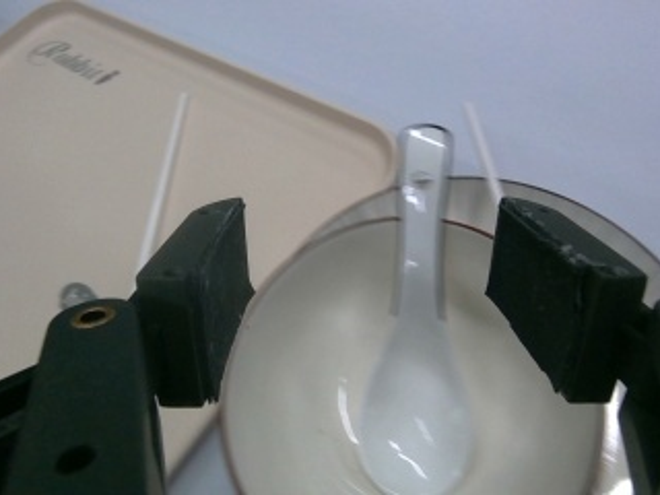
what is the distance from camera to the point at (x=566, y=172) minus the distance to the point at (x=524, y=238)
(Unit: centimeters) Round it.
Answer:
by 15 cm
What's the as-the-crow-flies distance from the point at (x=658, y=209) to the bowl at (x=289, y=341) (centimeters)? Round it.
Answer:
Somewhere around 20 cm.
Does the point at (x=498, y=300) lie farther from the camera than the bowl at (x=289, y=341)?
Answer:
No.
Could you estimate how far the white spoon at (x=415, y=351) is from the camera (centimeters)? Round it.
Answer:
That's 17 cm.
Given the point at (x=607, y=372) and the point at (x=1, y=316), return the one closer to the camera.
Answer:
The point at (x=607, y=372), I think.
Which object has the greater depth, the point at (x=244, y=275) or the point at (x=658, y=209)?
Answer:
The point at (x=658, y=209) is deeper.
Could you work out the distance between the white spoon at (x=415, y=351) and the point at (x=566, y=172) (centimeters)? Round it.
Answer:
Estimated: 15 cm.
